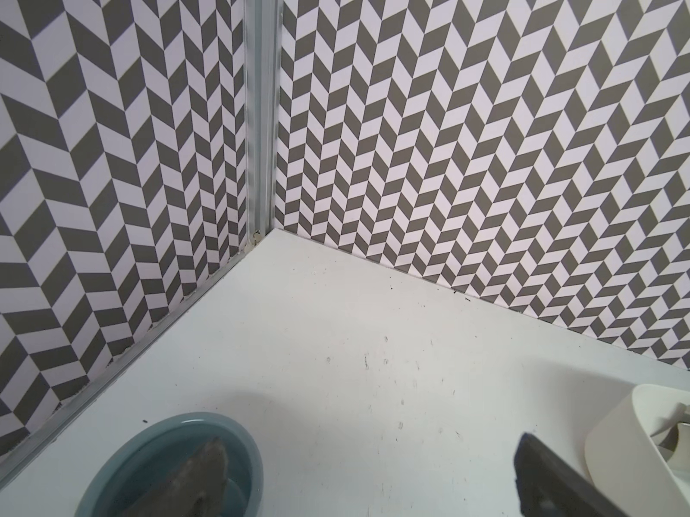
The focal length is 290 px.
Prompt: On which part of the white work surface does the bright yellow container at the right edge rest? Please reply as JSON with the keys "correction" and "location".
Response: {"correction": "The container at the right edge is white, not bright yellow.", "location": "the right side of the surface, near the front"}

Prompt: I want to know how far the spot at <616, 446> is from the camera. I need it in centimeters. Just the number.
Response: 24.6

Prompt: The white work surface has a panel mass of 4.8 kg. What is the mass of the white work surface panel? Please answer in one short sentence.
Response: The white work surface panel has a mass of 4.8 kg.

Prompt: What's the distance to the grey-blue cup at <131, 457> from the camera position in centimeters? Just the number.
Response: 14.7

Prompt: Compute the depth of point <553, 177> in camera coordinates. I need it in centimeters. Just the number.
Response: 39.2

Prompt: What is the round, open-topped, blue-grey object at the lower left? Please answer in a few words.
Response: A cup or bowl

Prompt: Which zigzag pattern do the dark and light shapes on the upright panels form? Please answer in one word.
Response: Chevron

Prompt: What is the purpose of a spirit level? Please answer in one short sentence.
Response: A spirit level is used to check whether a surface is horizontal or vertical.

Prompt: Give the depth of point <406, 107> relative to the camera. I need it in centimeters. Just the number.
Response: 39.6

